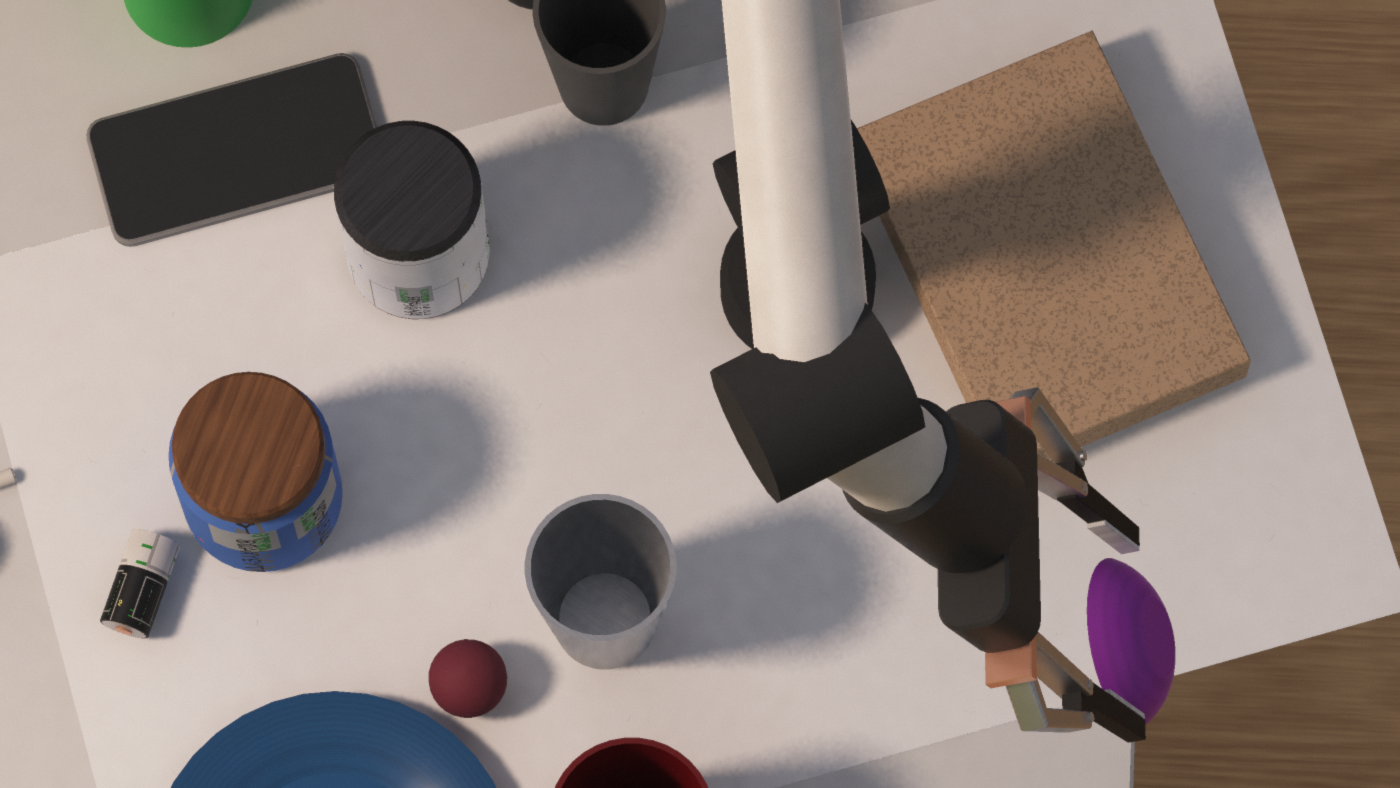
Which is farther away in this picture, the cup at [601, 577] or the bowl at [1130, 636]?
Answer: the cup
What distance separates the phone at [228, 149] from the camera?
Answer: 3.11 metres
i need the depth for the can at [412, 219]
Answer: 3.00 metres
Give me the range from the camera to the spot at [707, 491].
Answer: 3.07 metres
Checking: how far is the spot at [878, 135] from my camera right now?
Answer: 3.09 metres
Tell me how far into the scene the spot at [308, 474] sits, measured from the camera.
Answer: 2.97 metres
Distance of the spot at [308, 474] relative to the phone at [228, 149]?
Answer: 0.23 metres
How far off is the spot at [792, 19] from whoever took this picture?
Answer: 2.37 metres
